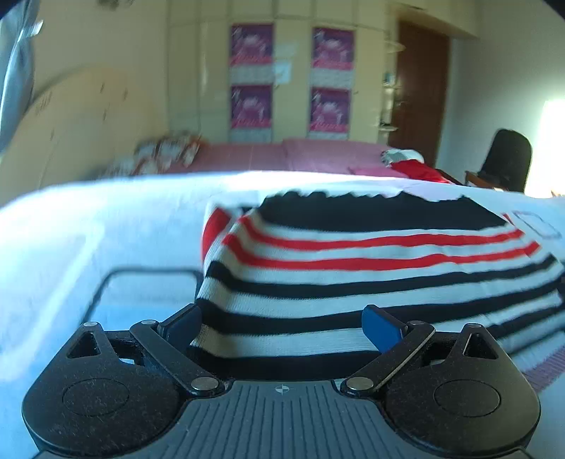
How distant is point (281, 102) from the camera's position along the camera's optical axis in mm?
2208

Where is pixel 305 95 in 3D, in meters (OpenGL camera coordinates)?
(0.218, 1.392, -2.188)

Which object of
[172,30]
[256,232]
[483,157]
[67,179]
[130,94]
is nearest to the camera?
[256,232]

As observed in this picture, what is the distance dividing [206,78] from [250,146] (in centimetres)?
93.6

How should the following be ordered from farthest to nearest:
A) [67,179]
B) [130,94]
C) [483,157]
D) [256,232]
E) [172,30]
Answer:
[483,157]
[172,30]
[130,94]
[67,179]
[256,232]

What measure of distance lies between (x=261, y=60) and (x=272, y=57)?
105 mm

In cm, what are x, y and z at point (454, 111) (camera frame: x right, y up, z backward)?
(225.0, 175.5, -262.2)

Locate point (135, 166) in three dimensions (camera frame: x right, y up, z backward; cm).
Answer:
(-60.2, 32.5, -94.4)

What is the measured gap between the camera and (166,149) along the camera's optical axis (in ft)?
4.72

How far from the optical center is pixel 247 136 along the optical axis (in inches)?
92.99

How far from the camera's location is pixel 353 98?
223.4 centimetres

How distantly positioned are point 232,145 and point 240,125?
2.020 feet

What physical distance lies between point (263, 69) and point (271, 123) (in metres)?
0.54

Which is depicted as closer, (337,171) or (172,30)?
(337,171)

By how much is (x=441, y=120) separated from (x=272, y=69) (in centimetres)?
240.0

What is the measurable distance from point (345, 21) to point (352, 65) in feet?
1.55

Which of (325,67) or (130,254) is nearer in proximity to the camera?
(130,254)

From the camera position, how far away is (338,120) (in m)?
2.35

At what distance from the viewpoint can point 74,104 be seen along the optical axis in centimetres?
80.2

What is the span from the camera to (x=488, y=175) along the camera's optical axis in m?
2.08

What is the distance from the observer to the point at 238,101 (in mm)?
2165

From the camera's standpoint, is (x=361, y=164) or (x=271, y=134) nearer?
(x=361, y=164)

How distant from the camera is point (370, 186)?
40.1 cm
